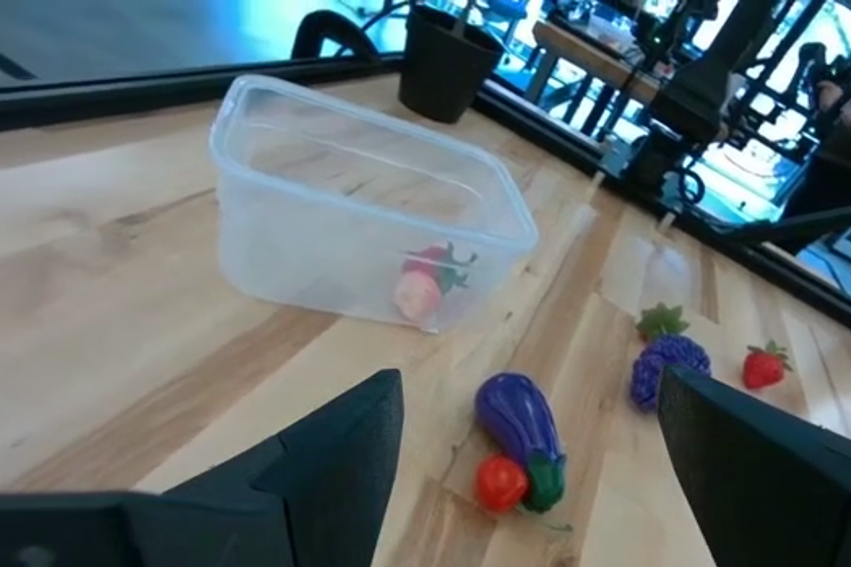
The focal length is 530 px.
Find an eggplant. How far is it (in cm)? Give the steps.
Pixel: (512, 408)
Edges: (494, 377), (559, 497)
Size in the image = sqrt((559 - 494)**2 + (497 - 377)**2) = 136 px
Actual size ~ 7.0 cm
Distance = focal length * actual size / size in the image = 530 * 7.0 / 136 = 27.3 cm
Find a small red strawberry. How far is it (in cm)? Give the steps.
Pixel: (764, 366)
Edges: (743, 370), (788, 357)
Size in the image = sqrt((788 - 743)**2 + (370 - 357)**2) = 47 px
Actual size ~ 3.9 cm
Distance = focal length * actual size / size in the image = 530 * 3.9 / 47 = 44.0 cm
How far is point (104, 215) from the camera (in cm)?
29.0
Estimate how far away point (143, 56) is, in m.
2.272
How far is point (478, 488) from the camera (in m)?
0.251
